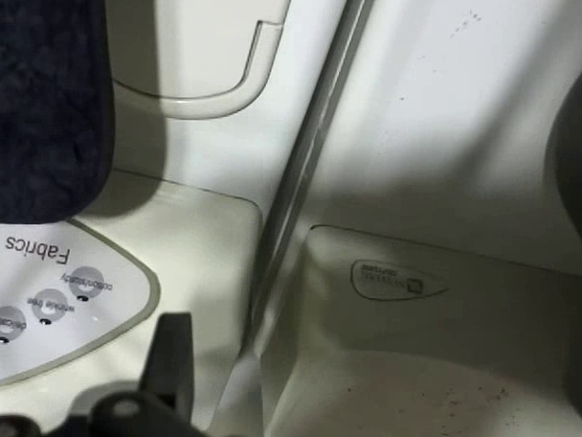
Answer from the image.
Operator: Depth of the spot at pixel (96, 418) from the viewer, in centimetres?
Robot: about 11.0 centimetres
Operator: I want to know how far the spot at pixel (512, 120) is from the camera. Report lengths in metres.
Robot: about 0.394 metres
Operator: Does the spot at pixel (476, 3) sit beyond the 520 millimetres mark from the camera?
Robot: no
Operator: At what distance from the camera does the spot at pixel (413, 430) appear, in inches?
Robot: about 16.3 inches
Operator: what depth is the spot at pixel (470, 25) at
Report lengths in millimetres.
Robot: about 362 millimetres
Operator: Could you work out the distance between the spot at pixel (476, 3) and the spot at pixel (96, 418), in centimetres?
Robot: about 30.6 centimetres
